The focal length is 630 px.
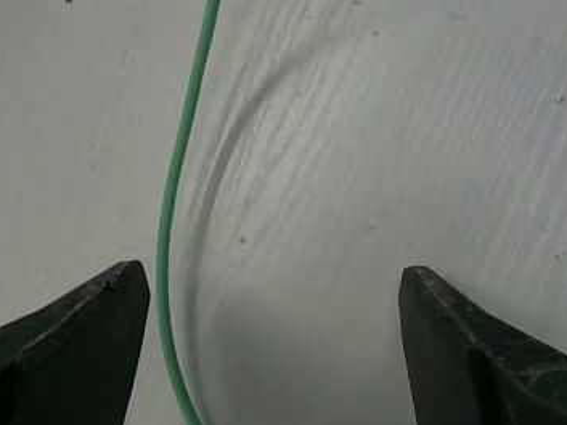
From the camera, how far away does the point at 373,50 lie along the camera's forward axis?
0.542 feet

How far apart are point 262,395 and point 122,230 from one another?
0.063m

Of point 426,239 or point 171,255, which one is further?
point 171,255

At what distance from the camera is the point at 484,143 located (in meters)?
0.151

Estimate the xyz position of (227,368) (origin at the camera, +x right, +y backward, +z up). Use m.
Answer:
(-0.015, -0.167, -0.041)

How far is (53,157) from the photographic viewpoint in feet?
0.650

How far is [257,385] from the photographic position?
0.163m

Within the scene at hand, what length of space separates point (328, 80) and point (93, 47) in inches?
3.14

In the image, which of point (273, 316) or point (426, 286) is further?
point (273, 316)

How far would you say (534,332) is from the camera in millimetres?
141

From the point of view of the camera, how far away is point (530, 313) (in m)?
0.142

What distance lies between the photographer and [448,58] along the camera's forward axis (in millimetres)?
157

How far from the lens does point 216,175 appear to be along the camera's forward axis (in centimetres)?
17.7

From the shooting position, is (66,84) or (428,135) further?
(66,84)

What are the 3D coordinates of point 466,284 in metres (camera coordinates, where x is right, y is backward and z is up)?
(0.043, -0.148, -0.017)

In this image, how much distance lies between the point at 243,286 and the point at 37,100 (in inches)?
3.76

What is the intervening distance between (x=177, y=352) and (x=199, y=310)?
0.043ft

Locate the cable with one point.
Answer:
[177, 138]
